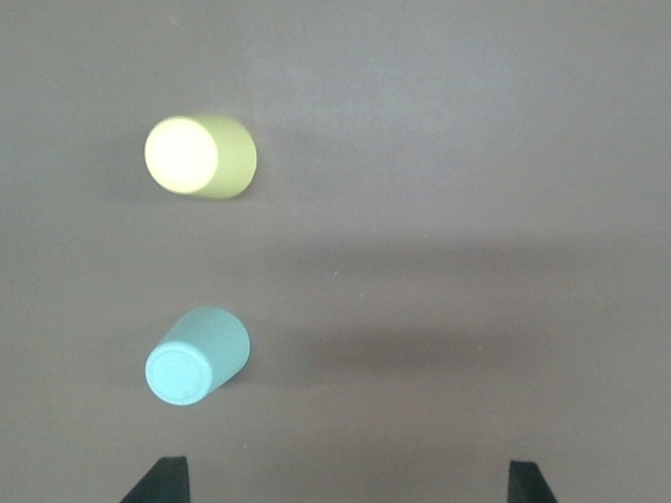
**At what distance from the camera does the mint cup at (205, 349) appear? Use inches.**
Approx. 17.7 in

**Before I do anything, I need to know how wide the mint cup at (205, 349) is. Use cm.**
Approx. 6.6 cm

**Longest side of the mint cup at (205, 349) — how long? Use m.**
Approx. 0.099 m

